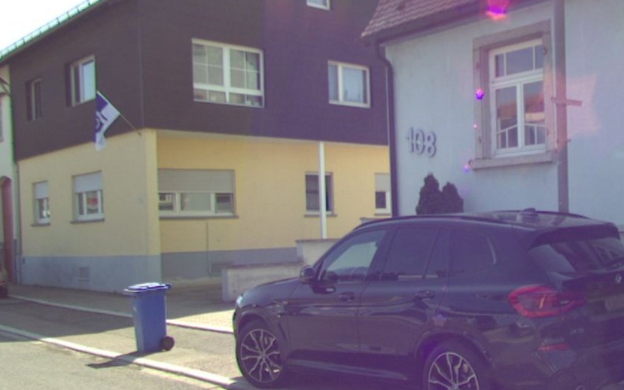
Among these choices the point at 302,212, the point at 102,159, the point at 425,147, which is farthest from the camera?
the point at 302,212

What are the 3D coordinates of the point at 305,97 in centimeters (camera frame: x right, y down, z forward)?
(-10, -277, 2268)

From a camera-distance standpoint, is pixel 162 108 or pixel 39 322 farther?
pixel 162 108

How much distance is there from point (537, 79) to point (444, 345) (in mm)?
6062

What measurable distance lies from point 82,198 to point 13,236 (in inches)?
275

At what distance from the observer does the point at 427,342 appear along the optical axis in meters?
5.88

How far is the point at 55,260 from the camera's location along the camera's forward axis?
24.7m

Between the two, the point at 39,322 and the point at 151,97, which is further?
the point at 151,97

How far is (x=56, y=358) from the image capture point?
11453mm

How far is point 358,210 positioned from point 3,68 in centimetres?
1252

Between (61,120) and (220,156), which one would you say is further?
(61,120)

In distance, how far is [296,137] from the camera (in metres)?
22.4

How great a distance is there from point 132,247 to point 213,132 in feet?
11.8

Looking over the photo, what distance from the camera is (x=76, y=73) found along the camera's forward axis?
79.1 ft

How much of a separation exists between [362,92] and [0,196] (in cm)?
1471

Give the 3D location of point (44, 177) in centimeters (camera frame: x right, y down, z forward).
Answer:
(-826, -49, 2567)

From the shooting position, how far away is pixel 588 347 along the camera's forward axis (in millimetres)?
5069

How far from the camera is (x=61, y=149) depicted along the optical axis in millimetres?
24260

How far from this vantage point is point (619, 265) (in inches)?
212

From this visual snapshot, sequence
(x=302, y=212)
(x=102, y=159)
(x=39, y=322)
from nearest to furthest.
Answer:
1. (x=39, y=322)
2. (x=102, y=159)
3. (x=302, y=212)

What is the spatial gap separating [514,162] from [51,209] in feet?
59.9

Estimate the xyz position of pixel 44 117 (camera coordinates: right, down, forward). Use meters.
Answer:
(-8.14, -2.29, 25.44)

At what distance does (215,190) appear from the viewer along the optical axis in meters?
22.6
